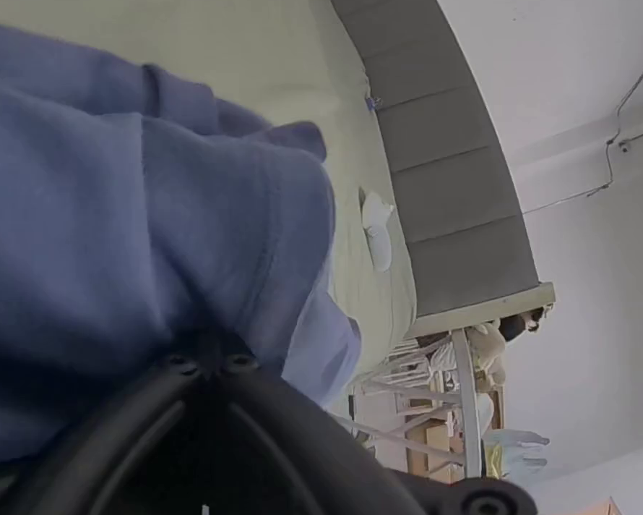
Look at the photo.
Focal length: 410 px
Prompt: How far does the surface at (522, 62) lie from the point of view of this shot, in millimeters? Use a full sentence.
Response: The photo places the surface at (522, 62) at a depth of 2347 millimeters.

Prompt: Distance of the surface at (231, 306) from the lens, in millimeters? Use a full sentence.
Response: The range from the camera to the surface at (231, 306) is 116 millimeters.

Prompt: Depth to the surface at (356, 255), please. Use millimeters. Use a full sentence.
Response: The distance between the camera and the surface at (356, 255) comes out to 574 millimeters.

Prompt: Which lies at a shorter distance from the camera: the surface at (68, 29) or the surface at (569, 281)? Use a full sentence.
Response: Out of the surface at (68, 29) and the surface at (569, 281), closest to the camera is the surface at (68, 29).

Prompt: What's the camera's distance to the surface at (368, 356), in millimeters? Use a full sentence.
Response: The z-distance from the camera to the surface at (368, 356) is 576 millimeters.

